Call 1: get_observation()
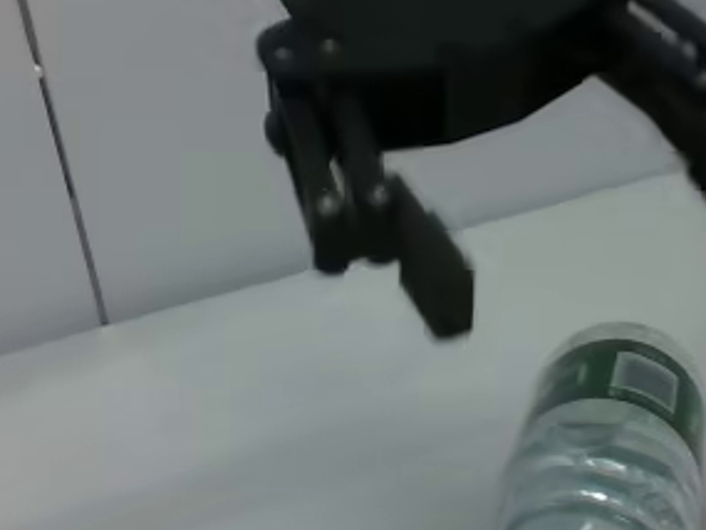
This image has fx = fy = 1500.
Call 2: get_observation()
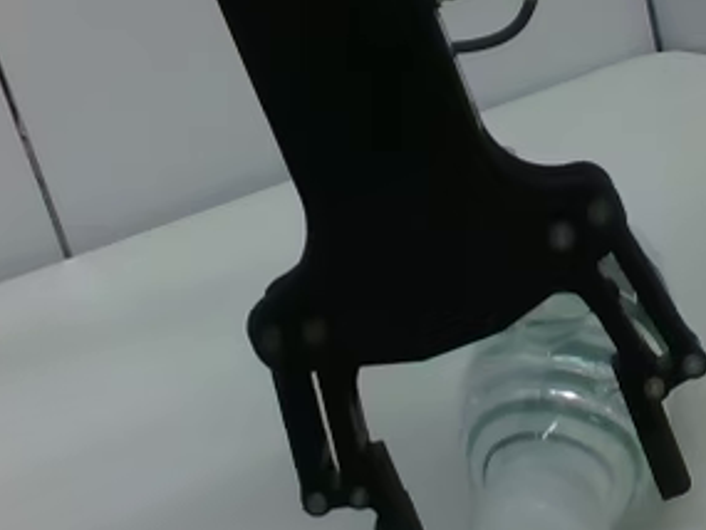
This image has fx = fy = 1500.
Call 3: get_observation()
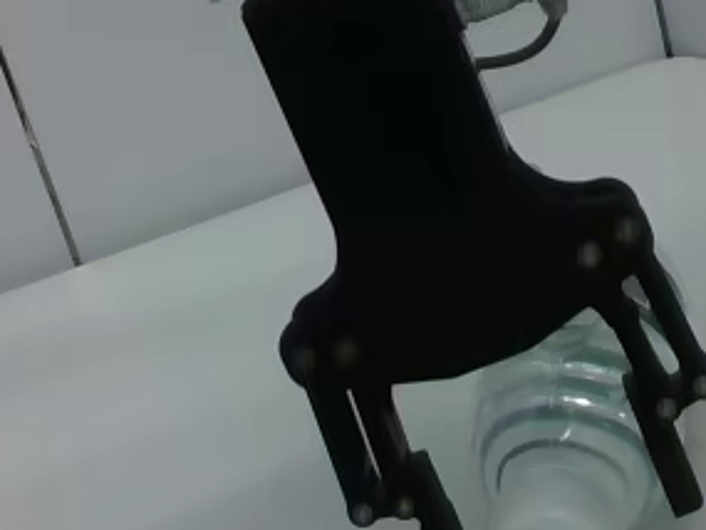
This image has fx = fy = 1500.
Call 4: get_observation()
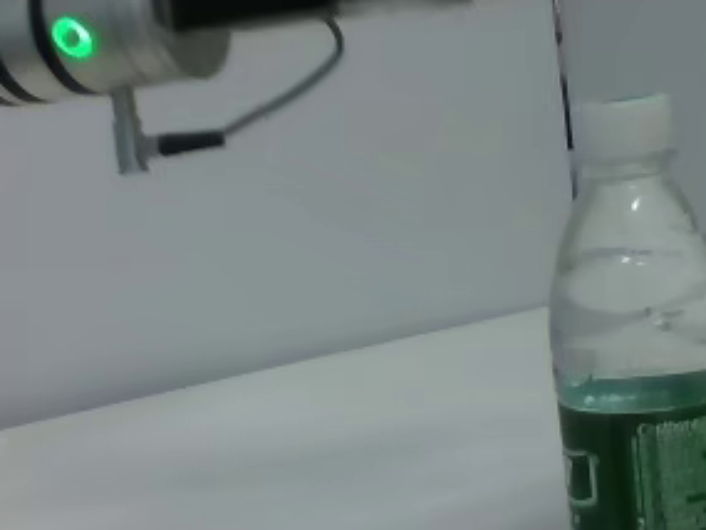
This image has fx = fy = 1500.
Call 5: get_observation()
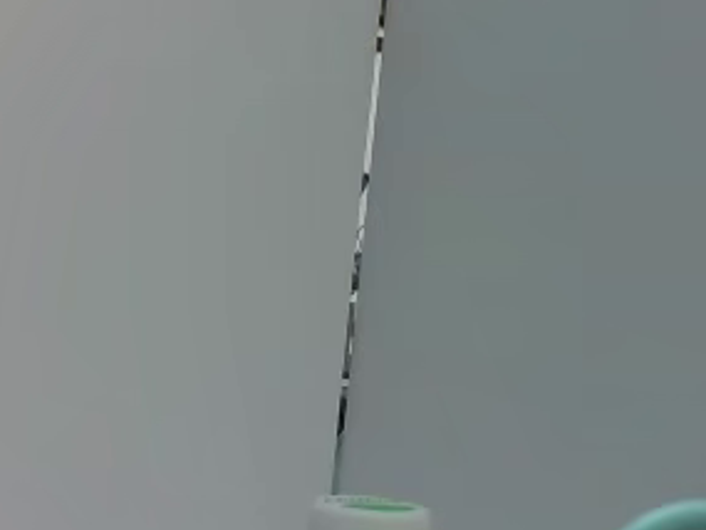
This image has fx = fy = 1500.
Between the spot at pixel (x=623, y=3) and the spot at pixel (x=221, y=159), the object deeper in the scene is the spot at pixel (x=221, y=159).
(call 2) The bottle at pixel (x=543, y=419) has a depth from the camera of 390 millimetres.
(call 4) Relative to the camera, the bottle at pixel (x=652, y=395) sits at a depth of 462 millimetres.
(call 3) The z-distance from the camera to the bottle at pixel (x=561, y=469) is 371 millimetres.
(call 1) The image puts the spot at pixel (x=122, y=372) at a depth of 793 millimetres.
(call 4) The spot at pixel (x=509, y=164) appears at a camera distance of 1000 millimetres.
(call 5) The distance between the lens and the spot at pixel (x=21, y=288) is 833 millimetres.
